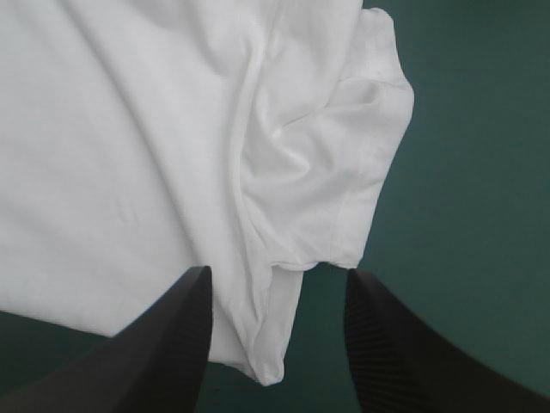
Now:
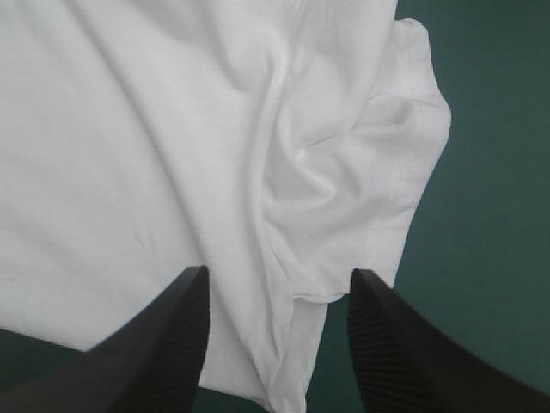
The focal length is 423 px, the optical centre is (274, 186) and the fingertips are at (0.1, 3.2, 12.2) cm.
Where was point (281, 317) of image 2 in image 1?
[260, 282]
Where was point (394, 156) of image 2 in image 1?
[363, 133]
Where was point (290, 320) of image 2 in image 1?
[268, 286]
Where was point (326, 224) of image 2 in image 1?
[301, 197]
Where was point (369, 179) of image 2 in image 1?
[341, 154]
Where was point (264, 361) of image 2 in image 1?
[244, 325]
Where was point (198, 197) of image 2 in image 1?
[180, 174]
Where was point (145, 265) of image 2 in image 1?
[129, 241]
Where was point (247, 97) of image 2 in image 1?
[227, 80]
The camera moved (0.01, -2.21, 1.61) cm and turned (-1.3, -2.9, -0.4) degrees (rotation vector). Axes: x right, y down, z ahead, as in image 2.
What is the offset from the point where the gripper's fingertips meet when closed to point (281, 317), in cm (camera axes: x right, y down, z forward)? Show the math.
Match in image 1: (260, 282)
Lens distortion: small
Without the rotation = (260, 282) rotated by (1.3, 2.9, 0.4) degrees = (281, 272)
Disparity in y = 272 − 317 = -45 px
Pixels from centre = 272 − 186 = 86 px
Depth = (focal length × move down − pixels from centre × move ahead) / disparity = (423 × (-2.21) − 86 × 1.61) / (-45) = (-934.83 − 138.46) / (-45) = -1073.29 / (-45) = 23.9 cm
Right of the camera = (x − centre x) × depth / focal length = (281 − 274) × 23.9 / 423 = 0.4 cm
Down from the camera = (y − centre y) × depth / focal length = (317 − 186) × 23.9 / 423 = 7.4 cm
Offset = (right, down, depth) − fingertips = (0.4, 7.4, 23.9) − (0.1, 3.2, 12.2) = (0.3, 4.2, 11.7) cm
Between the fingers? no
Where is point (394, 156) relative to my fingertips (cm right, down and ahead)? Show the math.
Match in image 1: (363, 133)
Lens distortion: small
Without the rotation = (363, 133) rotated by (1.3, 2.9, 0.4) degrees = (386, 123)
Disparity in y = 123 − 156 = -33 px
Pixels from centre = 123 − 186 = -63 px
Depth = (focal length × move down − pixels from centre × move ahead) / disparity = (423 × (-2.21) − (-63) × 1.61) / (-33) = (-934.83 − (-101.43)) / (-33) = -833.4 / (-33) = 25.3 cm
Right of the camera = (x − centre x) × depth / focal length = (394 − 274) × 25.3 / 423 = 7.2 cm
Down from the camera = (y − centre y) × depth / focal length = (156 − 186) × 25.3 / 423 = -1.8 cm
Offset = (right, down, depth) − fingertips = (7.2, -1.8, 25.3) − (0.1, 3.2, 12.2) = (7.1, -5.0, 13.1) cm
Between the fingers? no
